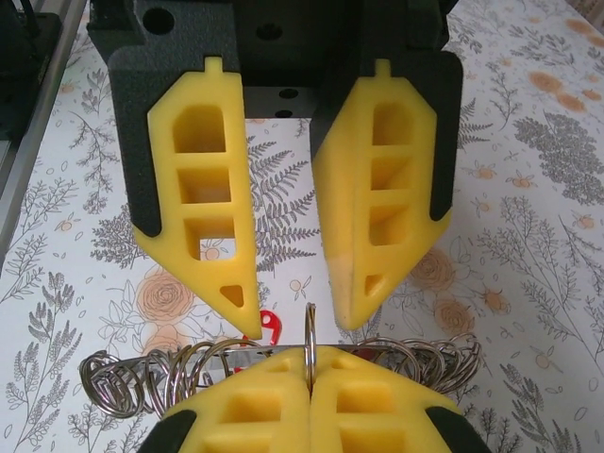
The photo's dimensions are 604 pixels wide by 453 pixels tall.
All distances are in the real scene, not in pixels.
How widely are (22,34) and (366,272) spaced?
0.431m

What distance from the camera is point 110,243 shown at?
0.274m

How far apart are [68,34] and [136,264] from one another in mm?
325

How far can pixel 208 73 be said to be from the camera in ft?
0.255

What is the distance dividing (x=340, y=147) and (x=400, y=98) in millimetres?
21

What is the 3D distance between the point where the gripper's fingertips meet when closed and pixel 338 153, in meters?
0.057

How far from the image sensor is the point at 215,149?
0.304 feet

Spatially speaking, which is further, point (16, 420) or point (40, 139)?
point (40, 139)

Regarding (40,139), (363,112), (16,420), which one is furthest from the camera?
(40,139)

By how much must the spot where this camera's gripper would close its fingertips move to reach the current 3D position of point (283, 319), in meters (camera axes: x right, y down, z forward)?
(-0.016, 0.028, 0.160)

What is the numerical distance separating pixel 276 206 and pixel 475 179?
18.8cm

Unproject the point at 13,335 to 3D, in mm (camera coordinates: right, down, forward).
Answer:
(-185, 69, 232)

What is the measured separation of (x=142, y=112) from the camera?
0.250 ft

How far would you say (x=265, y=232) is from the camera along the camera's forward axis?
291 millimetres

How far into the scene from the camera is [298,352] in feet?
0.282

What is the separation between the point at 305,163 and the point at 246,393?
11.01 inches

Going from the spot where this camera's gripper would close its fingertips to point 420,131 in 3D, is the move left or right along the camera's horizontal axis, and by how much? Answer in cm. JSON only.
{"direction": "right", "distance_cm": 2.7}

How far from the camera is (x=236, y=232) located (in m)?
0.083

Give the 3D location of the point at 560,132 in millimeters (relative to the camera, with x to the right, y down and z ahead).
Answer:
(276, -101, 394)

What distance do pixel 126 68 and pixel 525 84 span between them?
493mm

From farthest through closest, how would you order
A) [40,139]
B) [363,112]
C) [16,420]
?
[40,139], [16,420], [363,112]

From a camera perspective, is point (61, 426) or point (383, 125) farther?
point (61, 426)

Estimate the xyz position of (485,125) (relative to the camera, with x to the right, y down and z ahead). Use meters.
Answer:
(0.192, -0.106, 0.388)

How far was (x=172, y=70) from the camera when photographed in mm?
76

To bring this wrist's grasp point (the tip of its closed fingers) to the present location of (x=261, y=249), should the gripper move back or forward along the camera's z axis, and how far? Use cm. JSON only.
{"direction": "forward", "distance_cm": 18.9}

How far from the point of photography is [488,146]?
37.0cm
